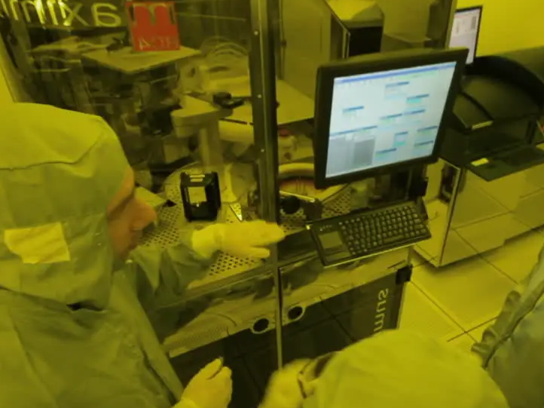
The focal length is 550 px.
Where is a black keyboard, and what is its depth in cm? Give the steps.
Pixel: (368, 232)
Edge pixels: (315, 243), (424, 220)
Span in the image = sqrt((424 - 315)^2 + (243 - 220)^2) = 111 px
True span: about 32.7 cm
Depth = focal length * true span / span in the image = 550 * 32.7 / 111 = 162.0 cm
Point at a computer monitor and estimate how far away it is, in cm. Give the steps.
Pixel: (382, 113)
Edge pixels: (314, 161), (465, 55)
Span in the image = sqrt((465 - 314)^2 + (161 - 55)^2) = 184 px
True span: about 48.1 cm
Depth = focal length * true span / span in the image = 550 * 48.1 / 184 = 143.8 cm
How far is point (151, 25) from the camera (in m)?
1.42
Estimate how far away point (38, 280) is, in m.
0.93
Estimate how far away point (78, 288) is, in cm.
95.3
